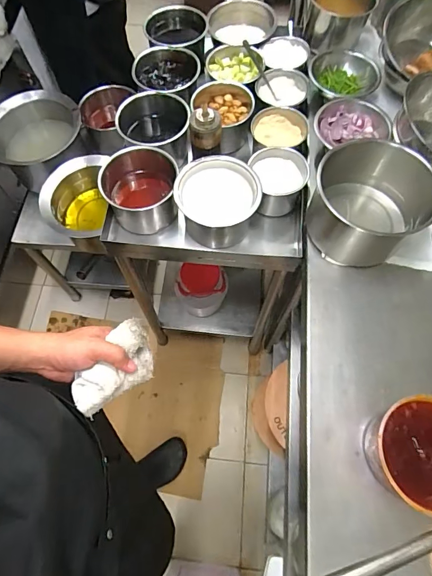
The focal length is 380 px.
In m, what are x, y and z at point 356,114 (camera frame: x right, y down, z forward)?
(0.282, -0.352, 0.767)

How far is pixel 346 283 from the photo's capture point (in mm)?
678

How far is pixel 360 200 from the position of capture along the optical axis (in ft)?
2.351

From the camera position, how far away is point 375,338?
0.640 m

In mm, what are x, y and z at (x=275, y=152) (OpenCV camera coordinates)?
(118, -274, 758)

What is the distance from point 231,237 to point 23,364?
17.39 inches

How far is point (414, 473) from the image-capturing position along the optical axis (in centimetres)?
50.0

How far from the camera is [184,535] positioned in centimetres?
117.1

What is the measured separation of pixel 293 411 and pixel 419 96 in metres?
0.731

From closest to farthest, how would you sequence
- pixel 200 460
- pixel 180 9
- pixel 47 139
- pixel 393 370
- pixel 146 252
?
pixel 393 370 → pixel 146 252 → pixel 180 9 → pixel 47 139 → pixel 200 460

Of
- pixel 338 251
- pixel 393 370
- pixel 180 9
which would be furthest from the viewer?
pixel 180 9

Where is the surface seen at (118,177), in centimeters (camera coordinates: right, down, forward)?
(-20.1, -22.9, 76.0)

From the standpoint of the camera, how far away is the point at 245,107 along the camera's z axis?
0.829 m

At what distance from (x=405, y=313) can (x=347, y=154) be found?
28.6 cm

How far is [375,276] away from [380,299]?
0.136ft

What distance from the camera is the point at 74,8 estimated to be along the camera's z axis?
106.8 cm

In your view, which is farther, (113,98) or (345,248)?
(113,98)

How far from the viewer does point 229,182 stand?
27.67 inches

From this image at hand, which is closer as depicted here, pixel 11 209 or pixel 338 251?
pixel 338 251

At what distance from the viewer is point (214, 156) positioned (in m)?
0.724

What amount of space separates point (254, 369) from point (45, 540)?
3.791 feet

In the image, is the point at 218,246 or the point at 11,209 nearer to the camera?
the point at 218,246

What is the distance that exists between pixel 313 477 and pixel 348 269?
34.5 cm
